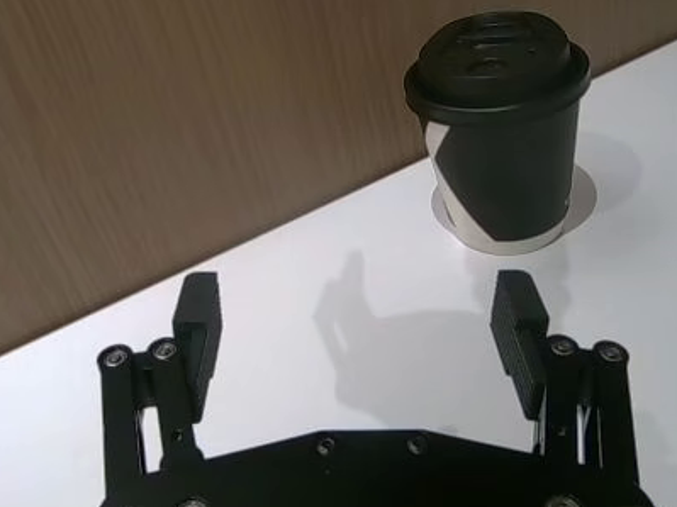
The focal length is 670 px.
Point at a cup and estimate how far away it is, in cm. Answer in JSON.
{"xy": [497, 80], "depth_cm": 29.7}
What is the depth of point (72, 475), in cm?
29.2
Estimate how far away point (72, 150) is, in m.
0.35
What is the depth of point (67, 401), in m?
0.33
